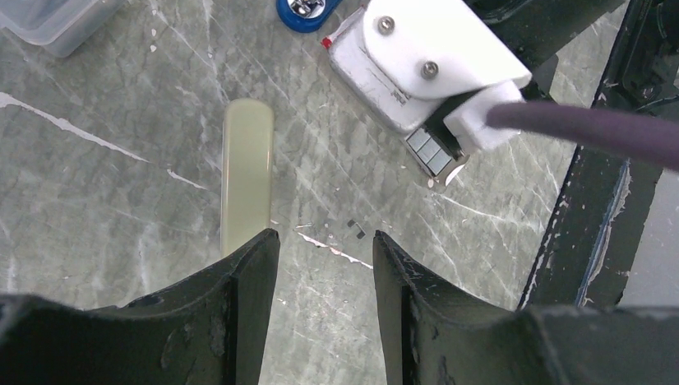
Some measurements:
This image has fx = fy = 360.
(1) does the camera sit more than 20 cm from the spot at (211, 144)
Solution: yes
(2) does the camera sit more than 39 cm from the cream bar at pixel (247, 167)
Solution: no
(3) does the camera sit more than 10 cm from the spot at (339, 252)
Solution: yes
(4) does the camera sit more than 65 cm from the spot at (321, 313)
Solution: no
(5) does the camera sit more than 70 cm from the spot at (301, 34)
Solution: no
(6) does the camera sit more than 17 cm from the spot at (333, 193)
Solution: yes
